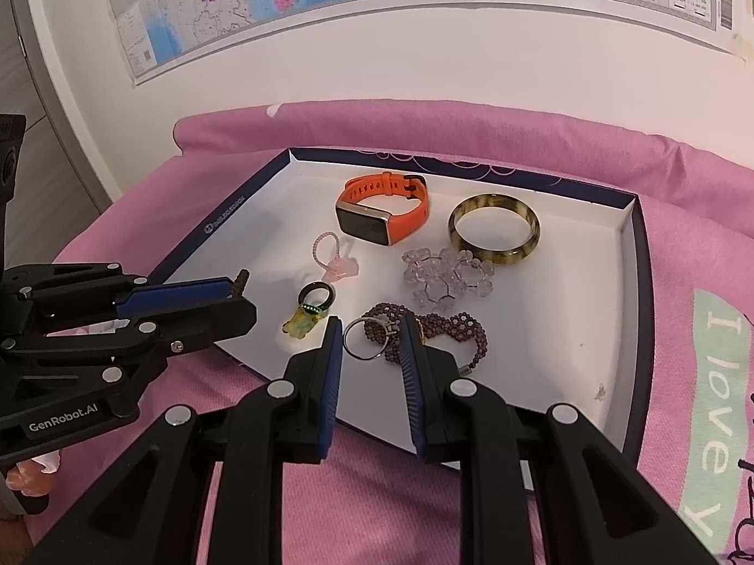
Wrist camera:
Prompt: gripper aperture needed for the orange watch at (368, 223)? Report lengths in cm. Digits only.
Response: 6.3

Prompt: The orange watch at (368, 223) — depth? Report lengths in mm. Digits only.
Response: 219

